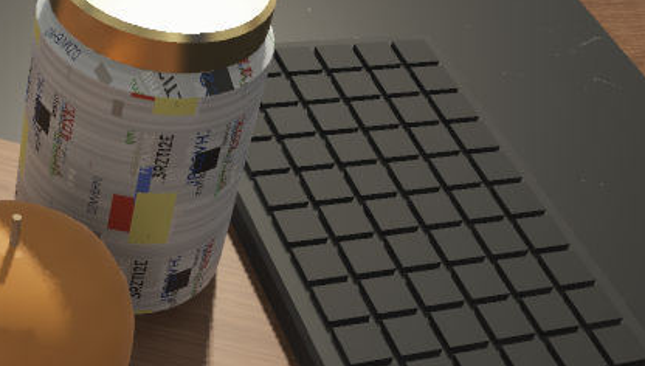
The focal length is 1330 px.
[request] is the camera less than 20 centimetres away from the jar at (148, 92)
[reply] no
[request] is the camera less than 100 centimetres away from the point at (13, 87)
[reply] yes
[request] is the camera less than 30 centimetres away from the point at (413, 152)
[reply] no
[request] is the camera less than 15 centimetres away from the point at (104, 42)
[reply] no
